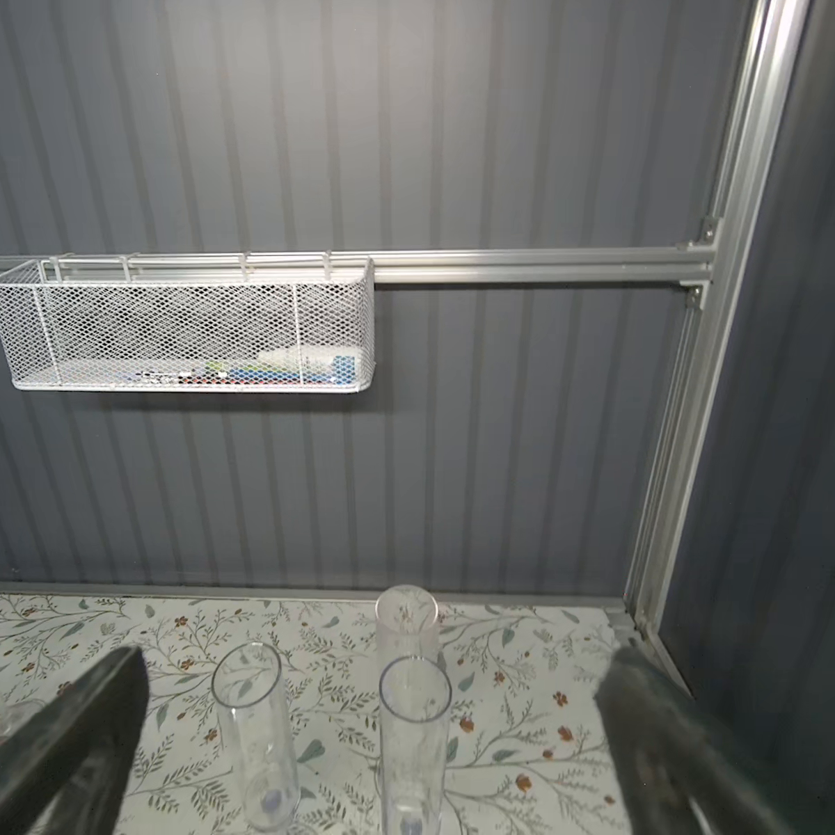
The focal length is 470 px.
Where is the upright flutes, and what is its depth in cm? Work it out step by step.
Position in the image: (255, 722)
Opposite edges: (222, 744), (292, 734)
Apparent size = sqrt((292 - 222)^2 + (744 - 734)^2) = 71 px
Actual size ≈ 4.7 cm
Distance from the camera = focal length * actual size / apparent size = 470 * 4.7 / 71 = 31.1 cm
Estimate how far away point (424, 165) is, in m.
0.515
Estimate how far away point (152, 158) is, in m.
0.532
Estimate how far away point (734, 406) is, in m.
0.510
